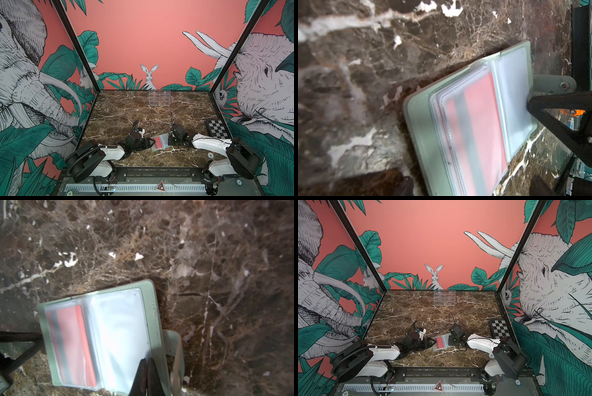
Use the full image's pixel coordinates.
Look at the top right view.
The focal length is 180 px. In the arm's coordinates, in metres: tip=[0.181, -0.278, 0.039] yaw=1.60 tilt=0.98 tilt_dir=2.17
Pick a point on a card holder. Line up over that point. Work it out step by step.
Card holder: at (421, 139)
Going straight down, the gripper lands at: (443, 175)
Error right in the image ≈ -0.015 m
Error up in the image ≈ 0.023 m
Image right, in the arm's axes = (cos(yaw), sin(yaw)) = (cos(1.60), sin(1.60)) = (-0.029, 1.000)
Image up, in the arm's axes = (-sin(yaw), cos(yaw)) = (-1.000, -0.029)
Move = error right × image right + error up × image up = -0.015 × (-0.029, 1.000) + 0.023 × (-1.000, -0.029) = (-0.023, -0.016) m
Goal = tip + move = (0.181, -0.278) + (-0.023, -0.016) = (0.158, -0.294) m
Length of the move = √((-0.023)² + (-0.016)²) = 0.028 m
Lined up before the move (within 0.02 m)? 0.028 ≥ 0.02, so no
